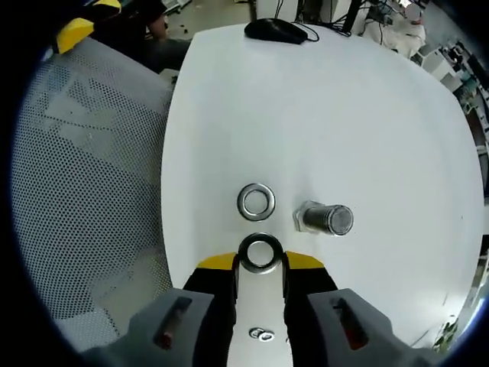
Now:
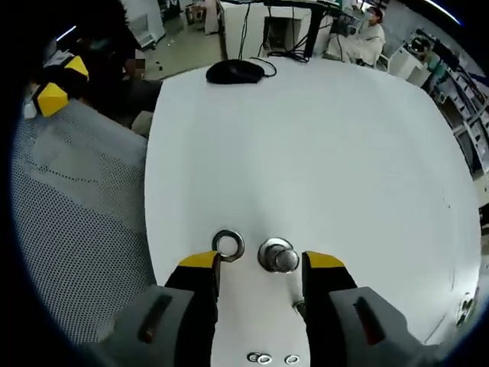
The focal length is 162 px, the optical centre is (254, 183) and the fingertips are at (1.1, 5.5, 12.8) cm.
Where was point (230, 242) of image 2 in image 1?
[259, 198]
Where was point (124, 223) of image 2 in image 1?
[136, 174]
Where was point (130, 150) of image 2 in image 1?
[153, 94]
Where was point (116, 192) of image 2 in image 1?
[131, 140]
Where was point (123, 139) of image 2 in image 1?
[147, 82]
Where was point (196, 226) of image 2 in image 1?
[220, 182]
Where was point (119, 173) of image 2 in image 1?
[137, 120]
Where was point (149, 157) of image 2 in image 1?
[174, 102]
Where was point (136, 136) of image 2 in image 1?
[162, 80]
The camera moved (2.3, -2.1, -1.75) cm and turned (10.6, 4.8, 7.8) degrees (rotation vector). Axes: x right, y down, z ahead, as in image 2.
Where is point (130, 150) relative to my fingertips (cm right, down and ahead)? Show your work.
Match in image 1: (153, 94)
Lens distortion: too large to triangulate
Depth ≈ 19.5 cm
Right of the camera ≈ -19.6 cm
Down from the camera ≈ -5.2 cm
Offset = (right, down, depth) − fingertips = (-19.6, -5.2, 19.5) − (1.1, 5.5, 12.8) = (-20.7, -10.7, 6.7) cm
Between the fingers? no
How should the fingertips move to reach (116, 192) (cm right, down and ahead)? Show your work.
Match in image 1: (131, 140)
Lens distortion: too large to triangulate
Depth ≈ 16.4 cm
Right of the camera ≈ -19.3 cm
Down from the camera ≈ 1.3 cm
Offset = (right, down, depth) − fingertips = (-19.3, 1.3, 16.4) − (1.1, 5.5, 12.8) = (-20.4, -4.2, 3.6) cm
Between the fingers? no
